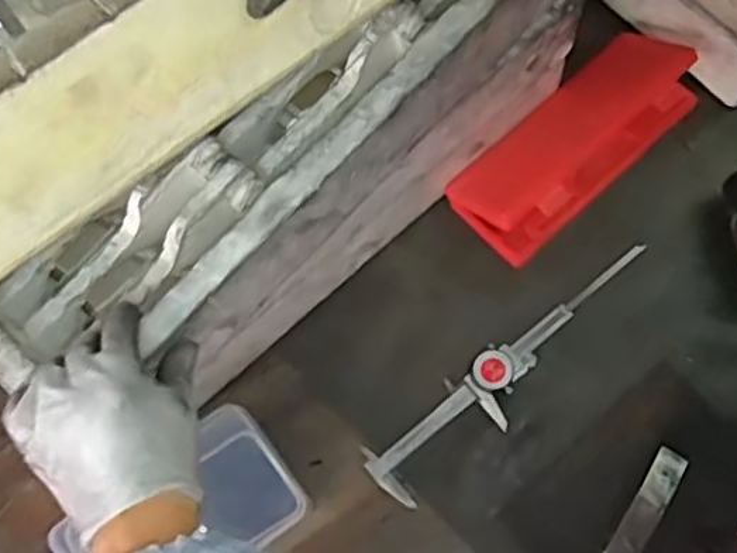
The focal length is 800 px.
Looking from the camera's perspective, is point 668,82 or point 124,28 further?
point 668,82

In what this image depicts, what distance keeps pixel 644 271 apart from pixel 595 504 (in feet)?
0.737

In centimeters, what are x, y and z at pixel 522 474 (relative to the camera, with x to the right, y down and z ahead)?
(13.7, 17.7, 71.3)

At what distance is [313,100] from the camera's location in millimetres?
583

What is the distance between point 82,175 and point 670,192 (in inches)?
23.64

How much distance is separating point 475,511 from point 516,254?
0.243 meters

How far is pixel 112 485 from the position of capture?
16.69 inches

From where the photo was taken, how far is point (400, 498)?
72.0 cm

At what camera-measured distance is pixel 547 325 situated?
2.454ft

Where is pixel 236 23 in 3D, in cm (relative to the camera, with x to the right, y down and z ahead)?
(-5.8, -11.2, 36.0)

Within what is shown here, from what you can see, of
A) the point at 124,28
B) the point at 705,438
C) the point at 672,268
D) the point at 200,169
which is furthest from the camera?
the point at 672,268

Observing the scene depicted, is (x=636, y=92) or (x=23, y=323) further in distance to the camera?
(x=636, y=92)

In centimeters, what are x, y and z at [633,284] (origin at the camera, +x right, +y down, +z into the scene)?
(25.3, 0.7, 75.5)

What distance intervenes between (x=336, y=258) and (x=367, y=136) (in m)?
0.207

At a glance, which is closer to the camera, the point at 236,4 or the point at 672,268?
the point at 236,4

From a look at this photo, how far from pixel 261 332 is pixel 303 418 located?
0.291ft

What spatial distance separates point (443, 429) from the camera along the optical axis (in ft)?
2.374

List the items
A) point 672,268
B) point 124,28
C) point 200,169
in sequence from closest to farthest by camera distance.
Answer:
point 124,28 → point 200,169 → point 672,268

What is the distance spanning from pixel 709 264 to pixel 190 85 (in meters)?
0.575

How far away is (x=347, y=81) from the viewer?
0.575m

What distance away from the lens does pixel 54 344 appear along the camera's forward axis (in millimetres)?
546

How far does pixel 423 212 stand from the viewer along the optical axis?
77.7 cm

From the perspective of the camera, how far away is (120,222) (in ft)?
1.843
